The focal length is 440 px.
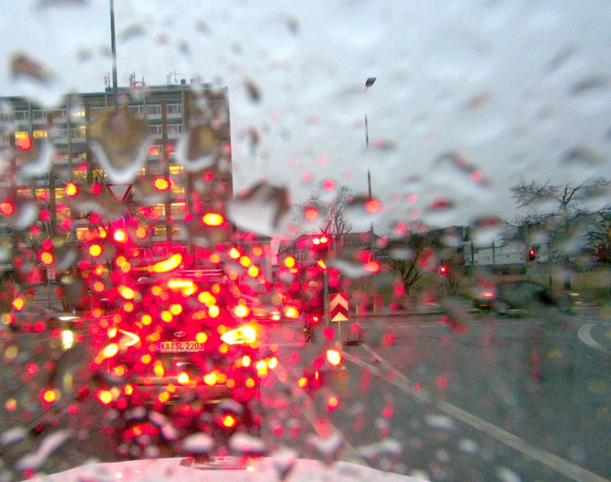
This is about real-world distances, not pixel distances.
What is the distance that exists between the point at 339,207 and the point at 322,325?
4.91 m

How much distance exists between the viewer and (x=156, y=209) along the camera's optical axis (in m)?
12.4

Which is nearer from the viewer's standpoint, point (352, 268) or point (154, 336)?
point (154, 336)

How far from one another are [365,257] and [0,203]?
79279 mm

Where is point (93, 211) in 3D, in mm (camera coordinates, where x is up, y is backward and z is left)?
(877, -11767, 6000)

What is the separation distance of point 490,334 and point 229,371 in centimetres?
1131

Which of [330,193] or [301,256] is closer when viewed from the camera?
[301,256]

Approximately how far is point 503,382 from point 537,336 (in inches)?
260

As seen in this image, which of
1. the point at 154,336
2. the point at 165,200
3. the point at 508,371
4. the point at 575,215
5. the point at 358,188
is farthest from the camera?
the point at 575,215

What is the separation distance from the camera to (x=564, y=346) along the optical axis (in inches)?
462

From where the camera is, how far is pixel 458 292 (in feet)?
173

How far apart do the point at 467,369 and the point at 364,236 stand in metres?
5.08

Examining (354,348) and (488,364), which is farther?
(354,348)

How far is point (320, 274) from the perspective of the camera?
12.9 m

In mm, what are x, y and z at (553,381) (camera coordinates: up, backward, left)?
(-2169, -7629, -3683)

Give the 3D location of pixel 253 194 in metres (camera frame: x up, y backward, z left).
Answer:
(1.61, -15.85, 1.95)

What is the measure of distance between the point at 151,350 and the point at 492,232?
80.3 metres

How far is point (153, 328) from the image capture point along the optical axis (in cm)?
456

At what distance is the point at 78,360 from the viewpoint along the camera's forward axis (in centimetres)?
830

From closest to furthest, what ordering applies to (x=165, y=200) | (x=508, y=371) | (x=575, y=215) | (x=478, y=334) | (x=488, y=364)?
(x=508, y=371)
(x=488, y=364)
(x=165, y=200)
(x=478, y=334)
(x=575, y=215)

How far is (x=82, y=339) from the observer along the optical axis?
11.3 meters

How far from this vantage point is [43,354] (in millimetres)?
10535

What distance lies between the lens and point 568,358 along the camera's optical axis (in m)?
9.96
